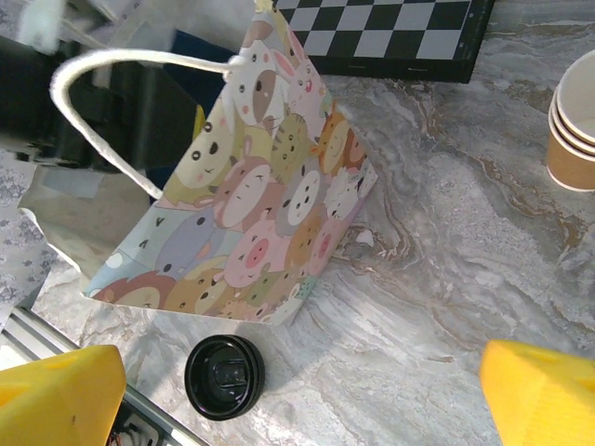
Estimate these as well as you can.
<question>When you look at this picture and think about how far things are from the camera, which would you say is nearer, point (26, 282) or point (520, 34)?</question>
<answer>Point (520, 34)</answer>
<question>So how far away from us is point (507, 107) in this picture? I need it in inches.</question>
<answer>15.8 inches</answer>
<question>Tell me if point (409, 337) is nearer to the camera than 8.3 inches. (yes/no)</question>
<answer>No</answer>
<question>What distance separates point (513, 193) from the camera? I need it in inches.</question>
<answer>14.7 inches</answer>
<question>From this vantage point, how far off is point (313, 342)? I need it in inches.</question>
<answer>16.2 inches</answer>
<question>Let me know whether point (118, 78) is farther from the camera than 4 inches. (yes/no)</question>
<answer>Yes</answer>
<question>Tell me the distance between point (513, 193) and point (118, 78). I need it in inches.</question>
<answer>14.5 inches</answer>
